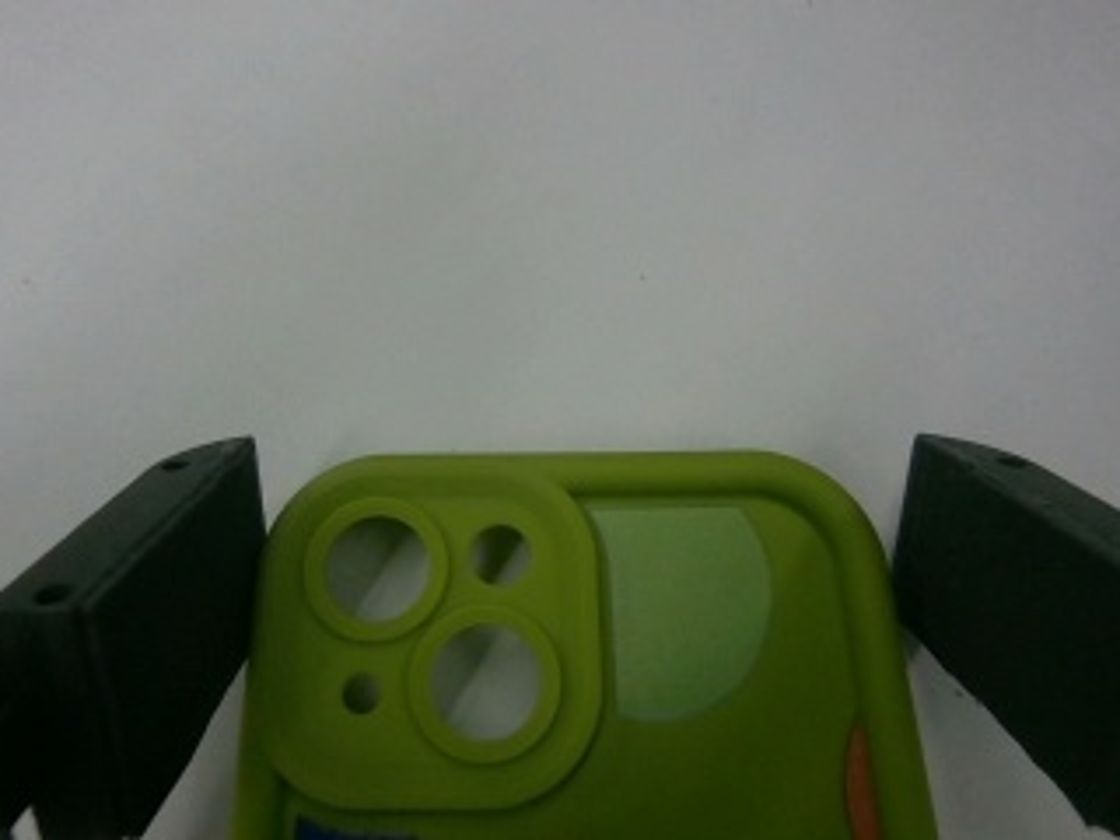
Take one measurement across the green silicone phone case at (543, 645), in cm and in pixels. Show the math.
Actual size: about 6.8 cm
Edges: (253, 645), (897, 645)
Size in pixels = 897 - 253 = 644 px
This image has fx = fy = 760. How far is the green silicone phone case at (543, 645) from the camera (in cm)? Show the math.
Distance from the camera = focal length * actual size / size in pixels = 760 * 6.8 / 644 = 8.0 cm
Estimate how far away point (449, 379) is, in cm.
11.5
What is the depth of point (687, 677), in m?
0.079
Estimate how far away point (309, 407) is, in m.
0.114
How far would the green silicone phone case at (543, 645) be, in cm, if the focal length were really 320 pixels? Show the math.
Distance from the camera = focal length * actual size / size in pixels = 320 * 6.8 / 644 = 3.4 cm
